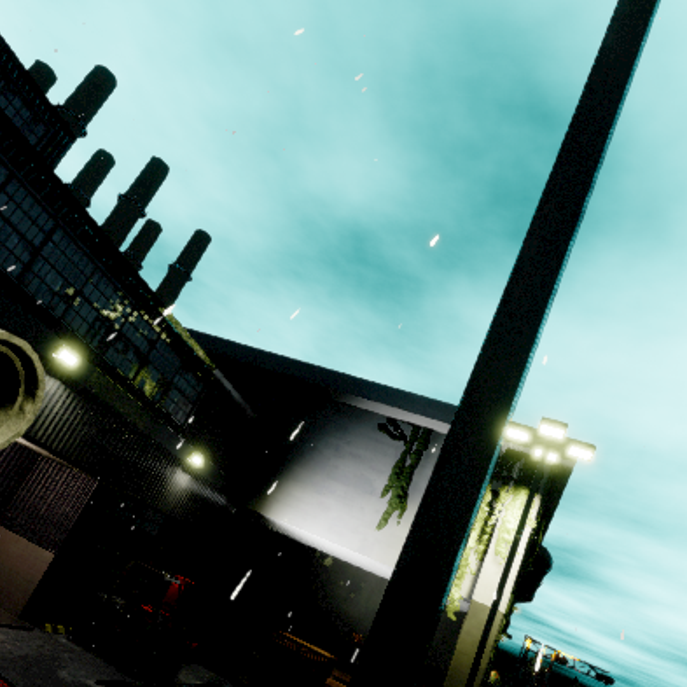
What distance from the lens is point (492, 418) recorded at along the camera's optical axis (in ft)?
6.55

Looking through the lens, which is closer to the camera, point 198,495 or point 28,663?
point 28,663

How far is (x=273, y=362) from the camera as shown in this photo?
70.5 ft

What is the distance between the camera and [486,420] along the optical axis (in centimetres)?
200

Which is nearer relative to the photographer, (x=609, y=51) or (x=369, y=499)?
(x=609, y=51)

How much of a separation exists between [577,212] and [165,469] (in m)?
14.8

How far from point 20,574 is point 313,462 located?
10.1m

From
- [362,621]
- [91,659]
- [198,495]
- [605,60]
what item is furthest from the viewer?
[362,621]

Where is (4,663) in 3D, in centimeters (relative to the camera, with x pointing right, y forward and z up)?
(-578, 879, -549)

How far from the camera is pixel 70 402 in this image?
11.9m

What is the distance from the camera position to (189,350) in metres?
15.2

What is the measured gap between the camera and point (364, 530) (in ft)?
59.6

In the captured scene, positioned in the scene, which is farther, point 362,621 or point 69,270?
point 362,621

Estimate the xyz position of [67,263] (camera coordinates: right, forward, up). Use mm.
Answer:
(-5521, 11400, 1489)

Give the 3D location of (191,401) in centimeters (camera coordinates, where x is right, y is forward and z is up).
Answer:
(-438, 1594, -179)

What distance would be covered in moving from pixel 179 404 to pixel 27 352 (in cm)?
1100

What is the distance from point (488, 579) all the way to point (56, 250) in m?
14.2

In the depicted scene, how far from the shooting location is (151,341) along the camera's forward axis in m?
14.0

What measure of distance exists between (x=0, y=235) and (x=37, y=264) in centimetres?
88

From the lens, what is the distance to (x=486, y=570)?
53.2 feet

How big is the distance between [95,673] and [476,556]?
11.3 metres

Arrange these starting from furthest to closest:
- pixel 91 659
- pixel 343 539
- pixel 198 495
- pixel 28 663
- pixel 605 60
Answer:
pixel 343 539, pixel 198 495, pixel 91 659, pixel 28 663, pixel 605 60

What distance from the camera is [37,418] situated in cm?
1122
